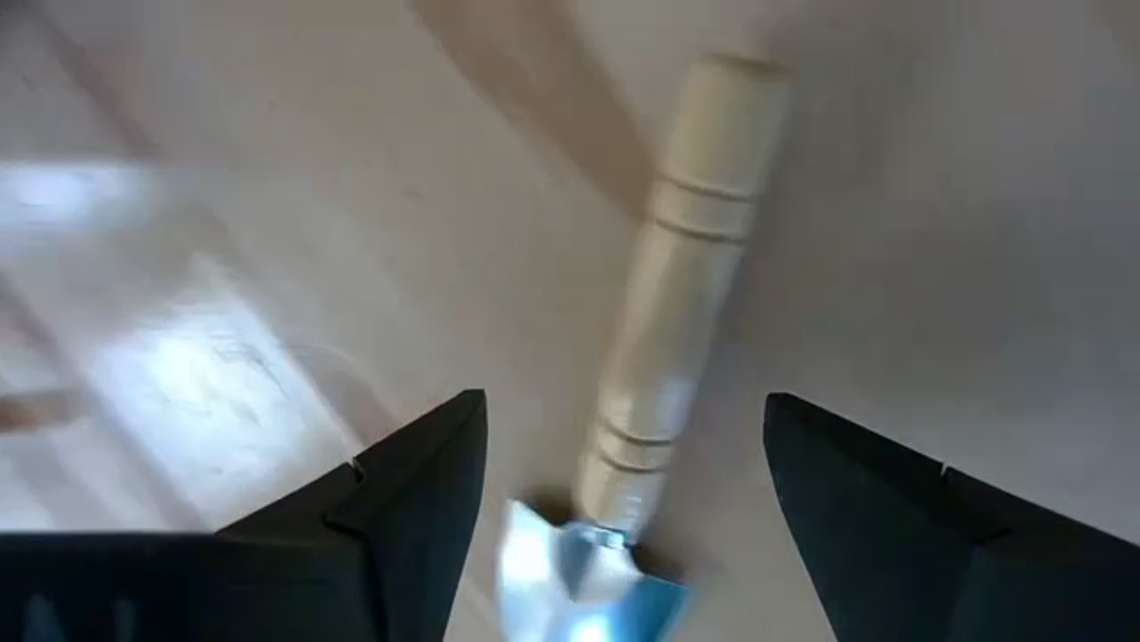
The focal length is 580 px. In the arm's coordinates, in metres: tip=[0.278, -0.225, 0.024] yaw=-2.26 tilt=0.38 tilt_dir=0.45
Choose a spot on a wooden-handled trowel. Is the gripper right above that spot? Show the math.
Wooden-handled trowel: pixel (579, 596)
Spot straight below the gripper: (636, 415)
Gap right in the image ≈ -0.017 m
Gap up in the image ≈ -0.056 m
Image right, in the arm's axes = (cos(yaw), sin(yaw)) = (cos(-2.26), sin(-2.26)) = (-0.636, -0.772)
Image up, in the arm's axes = (-sin(yaw), cos(yaw)) = (0.772, -0.636)
Move = gap right × image right + gap up × image up = -0.017 × (-0.636, -0.772) + (-0.056) × (0.772, -0.636) = (-0.032, 0.049) m
Target = tip + move = (0.278, -0.225) + (-0.032, 0.049) = (0.246, -0.176) m
Distance to move = √((-0.032)² + 0.049²) = 0.059 m
Lined up (within 0.02 m)? 0.059 ≥ 0.02, so no
